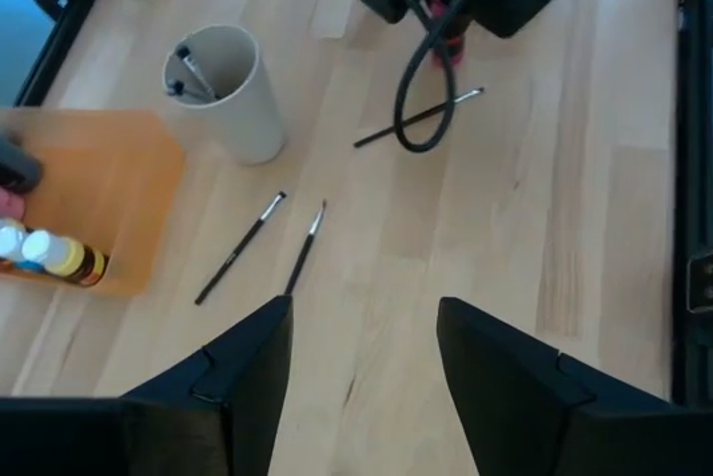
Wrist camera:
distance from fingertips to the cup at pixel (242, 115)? ~30.0 centimeters
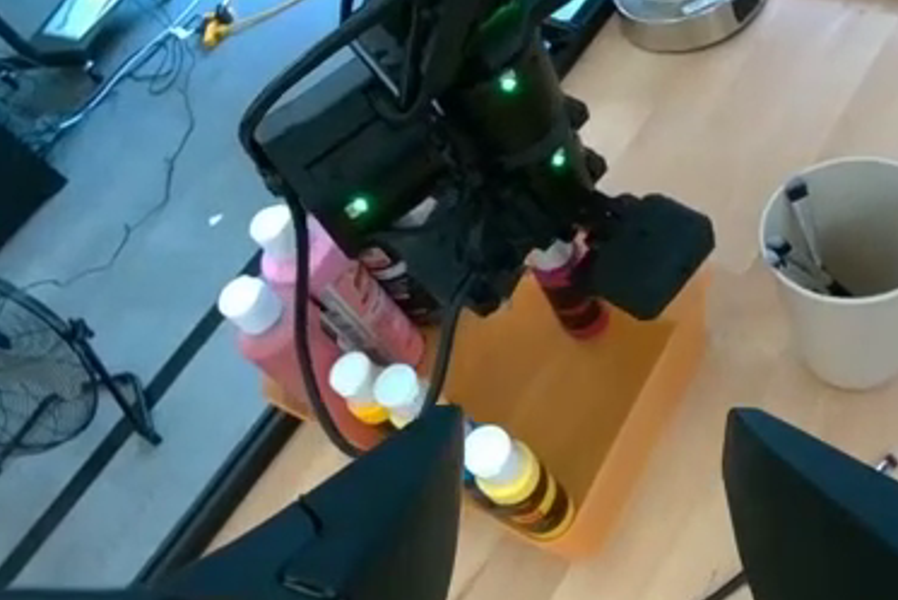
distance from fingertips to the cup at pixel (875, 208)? ~34.3 centimeters
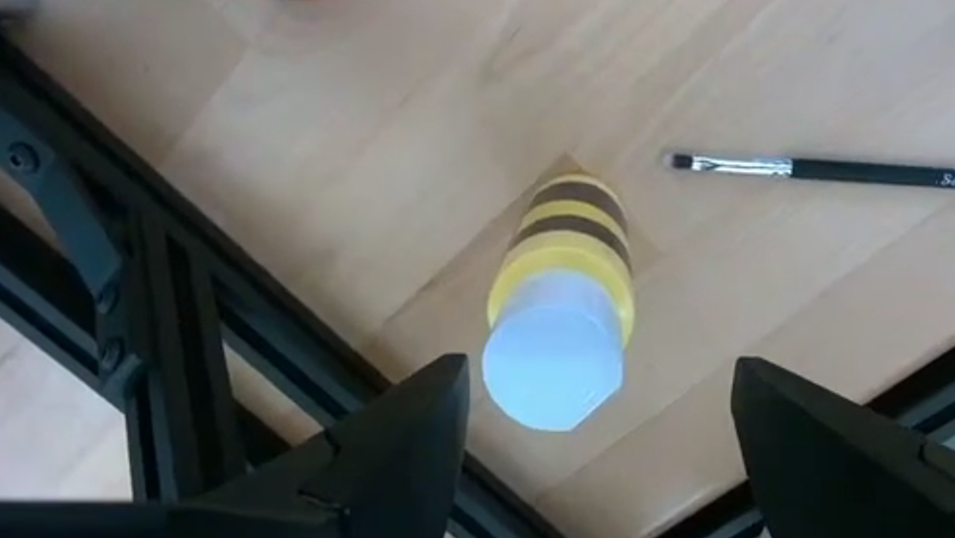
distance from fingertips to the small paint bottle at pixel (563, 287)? ~2.3 centimeters
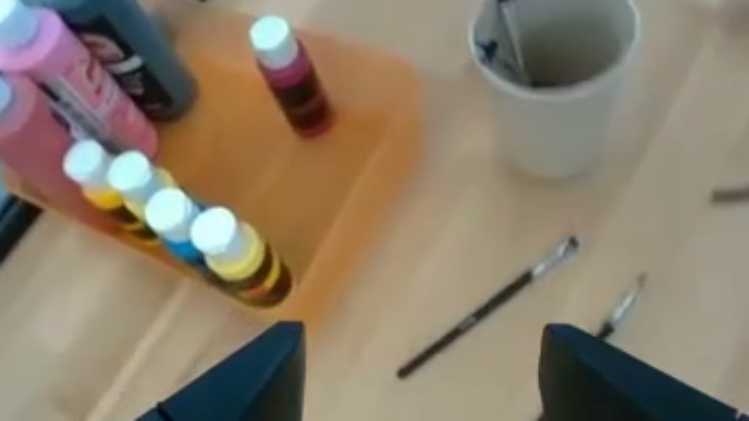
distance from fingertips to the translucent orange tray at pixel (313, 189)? ~39.8 centimeters
